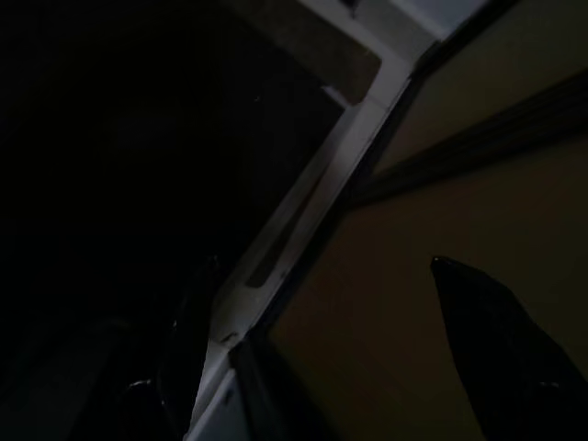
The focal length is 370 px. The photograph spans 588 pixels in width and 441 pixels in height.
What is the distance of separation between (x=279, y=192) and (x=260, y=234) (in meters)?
0.094

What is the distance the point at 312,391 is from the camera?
1.349ft

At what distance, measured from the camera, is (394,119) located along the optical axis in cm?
80.5

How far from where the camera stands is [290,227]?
75.2 cm

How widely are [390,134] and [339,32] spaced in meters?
0.262

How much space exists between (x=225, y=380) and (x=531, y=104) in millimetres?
555

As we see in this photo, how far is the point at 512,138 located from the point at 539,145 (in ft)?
0.143

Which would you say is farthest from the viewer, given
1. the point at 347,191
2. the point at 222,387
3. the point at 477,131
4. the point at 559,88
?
the point at 347,191

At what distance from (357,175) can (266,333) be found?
1.192 feet

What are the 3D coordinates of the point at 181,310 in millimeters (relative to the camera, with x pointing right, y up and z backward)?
(-25, -21, -82)

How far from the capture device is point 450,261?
0.360ft

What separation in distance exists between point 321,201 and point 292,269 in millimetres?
153

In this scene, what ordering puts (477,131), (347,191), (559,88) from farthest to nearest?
(347,191) → (477,131) → (559,88)

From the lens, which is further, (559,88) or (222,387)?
(222,387)

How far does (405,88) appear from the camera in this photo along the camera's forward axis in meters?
0.849

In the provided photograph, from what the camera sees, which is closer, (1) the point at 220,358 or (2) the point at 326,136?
(1) the point at 220,358

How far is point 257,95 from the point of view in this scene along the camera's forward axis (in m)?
0.765

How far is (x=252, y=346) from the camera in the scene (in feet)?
1.989

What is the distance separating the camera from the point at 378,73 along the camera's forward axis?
2.769 ft

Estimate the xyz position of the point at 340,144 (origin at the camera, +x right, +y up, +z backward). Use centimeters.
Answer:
(9.6, 15.3, -80.0)

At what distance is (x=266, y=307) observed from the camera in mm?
712

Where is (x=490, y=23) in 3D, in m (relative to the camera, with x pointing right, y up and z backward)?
(0.328, 0.325, -0.629)

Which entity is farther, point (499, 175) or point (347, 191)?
point (347, 191)
